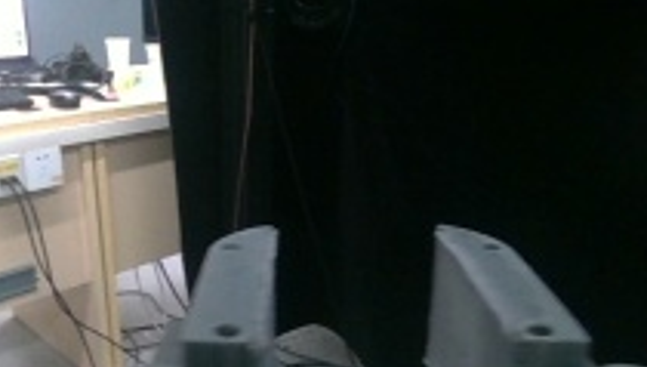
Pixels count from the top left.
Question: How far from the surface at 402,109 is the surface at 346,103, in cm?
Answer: approx. 14 cm

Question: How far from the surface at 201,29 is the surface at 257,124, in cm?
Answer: approx. 21 cm

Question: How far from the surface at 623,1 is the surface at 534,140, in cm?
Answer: approx. 24 cm

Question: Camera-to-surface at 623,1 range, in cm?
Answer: approx. 97 cm

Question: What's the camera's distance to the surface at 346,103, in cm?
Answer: approx. 137 cm

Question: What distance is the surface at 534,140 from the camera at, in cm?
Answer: approx. 111 cm

